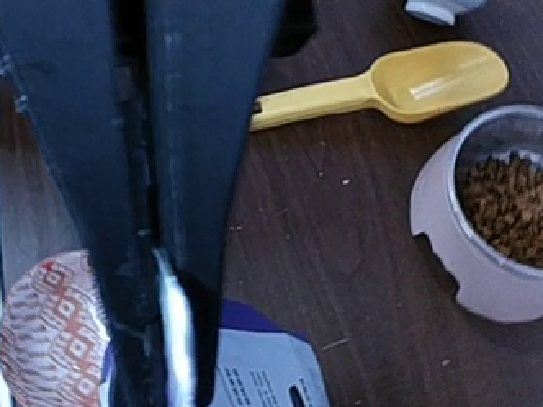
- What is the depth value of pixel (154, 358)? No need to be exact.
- I'd estimate 8 cm.
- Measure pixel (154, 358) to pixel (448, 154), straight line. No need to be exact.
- It comes to 35 cm.
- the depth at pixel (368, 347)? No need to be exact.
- It's about 39 cm away.
